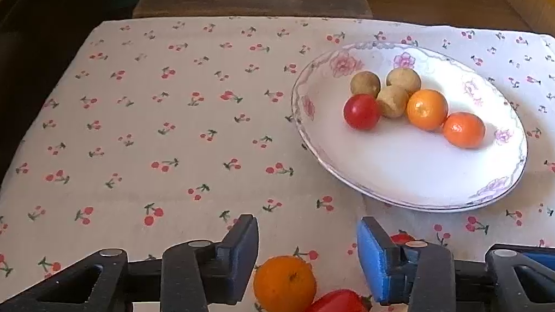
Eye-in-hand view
Which of the orange at [285, 286] and the cherry-print cloth is at the greater distance from the camera?
A: the orange
B: the cherry-print cloth

B

I'd like to know the width of the cherry tomato at [361, 111].
A: 3 centimeters
B: 5 centimeters

A

